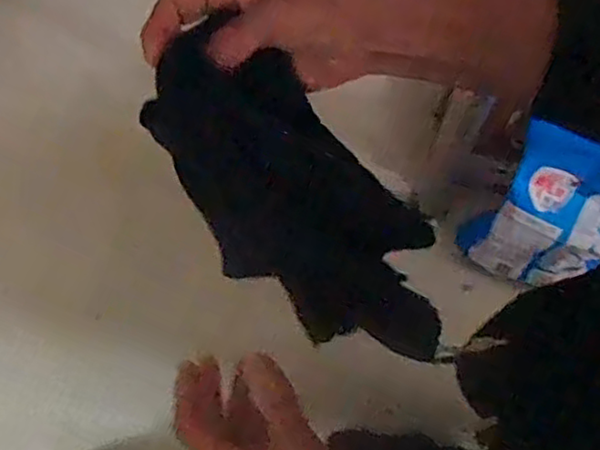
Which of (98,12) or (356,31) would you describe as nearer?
(356,31)

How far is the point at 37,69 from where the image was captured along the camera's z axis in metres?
1.784

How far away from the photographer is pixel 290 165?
430mm

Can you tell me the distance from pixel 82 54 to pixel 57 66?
0.076 metres

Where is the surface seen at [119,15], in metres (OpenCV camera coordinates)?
(-0.494, -0.575, 1.786)

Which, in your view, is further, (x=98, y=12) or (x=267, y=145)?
(x=98, y=12)

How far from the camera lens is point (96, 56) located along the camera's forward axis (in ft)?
5.948

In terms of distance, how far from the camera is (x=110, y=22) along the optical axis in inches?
70.41

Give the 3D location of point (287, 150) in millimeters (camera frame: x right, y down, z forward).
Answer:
(-8, -49, 426)

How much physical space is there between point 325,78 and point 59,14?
1.582 metres

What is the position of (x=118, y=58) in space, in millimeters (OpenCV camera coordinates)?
(-511, -468, 1829)

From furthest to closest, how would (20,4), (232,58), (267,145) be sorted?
(20,4) → (267,145) → (232,58)

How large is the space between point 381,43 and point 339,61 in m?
0.027

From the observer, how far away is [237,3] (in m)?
0.373

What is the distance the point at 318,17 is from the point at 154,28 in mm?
95

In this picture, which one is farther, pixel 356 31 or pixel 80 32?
pixel 80 32

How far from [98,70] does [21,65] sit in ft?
0.659

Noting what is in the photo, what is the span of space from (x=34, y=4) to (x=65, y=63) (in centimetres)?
16.7

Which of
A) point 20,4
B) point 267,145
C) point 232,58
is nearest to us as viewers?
point 232,58

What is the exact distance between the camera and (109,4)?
1.773m

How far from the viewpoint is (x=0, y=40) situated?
1739 millimetres

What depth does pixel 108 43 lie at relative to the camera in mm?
1809

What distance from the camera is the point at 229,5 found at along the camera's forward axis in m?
0.375
